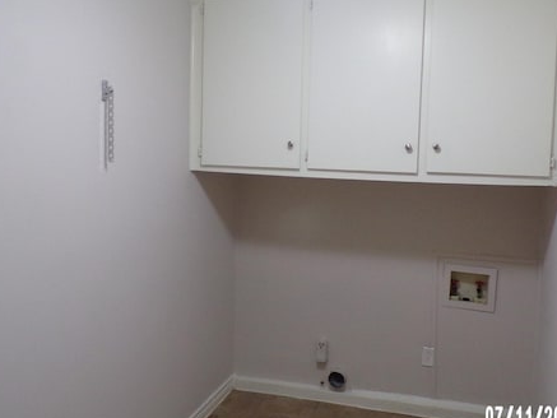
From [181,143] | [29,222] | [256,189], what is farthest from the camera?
[256,189]

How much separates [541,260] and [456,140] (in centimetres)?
89

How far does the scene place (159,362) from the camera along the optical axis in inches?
89.3

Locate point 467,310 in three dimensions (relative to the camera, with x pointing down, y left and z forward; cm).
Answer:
(55, -103, 254)

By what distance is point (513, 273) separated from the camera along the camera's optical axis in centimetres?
244

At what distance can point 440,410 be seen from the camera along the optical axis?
8.56ft

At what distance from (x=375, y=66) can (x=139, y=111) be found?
3.41 feet

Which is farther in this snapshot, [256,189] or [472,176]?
[256,189]

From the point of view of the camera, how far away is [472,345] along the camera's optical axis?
8.36 feet

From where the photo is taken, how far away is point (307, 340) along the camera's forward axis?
2851mm

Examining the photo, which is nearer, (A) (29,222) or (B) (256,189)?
(A) (29,222)

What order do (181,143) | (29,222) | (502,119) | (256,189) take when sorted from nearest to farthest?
1. (29,222)
2. (502,119)
3. (181,143)
4. (256,189)

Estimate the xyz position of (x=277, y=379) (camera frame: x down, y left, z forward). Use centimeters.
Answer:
(103, 0, 293)

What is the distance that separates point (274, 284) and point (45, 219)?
1556 millimetres

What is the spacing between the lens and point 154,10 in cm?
202

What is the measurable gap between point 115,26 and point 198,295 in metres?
1.39

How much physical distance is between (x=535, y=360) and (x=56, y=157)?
2407mm

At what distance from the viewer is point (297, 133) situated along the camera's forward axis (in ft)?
7.24

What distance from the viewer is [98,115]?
1762mm

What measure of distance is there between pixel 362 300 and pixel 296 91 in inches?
50.1

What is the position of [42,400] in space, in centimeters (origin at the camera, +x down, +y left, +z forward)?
(62, 77, 164)

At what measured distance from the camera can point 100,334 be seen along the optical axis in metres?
1.88

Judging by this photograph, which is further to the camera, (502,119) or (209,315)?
(209,315)
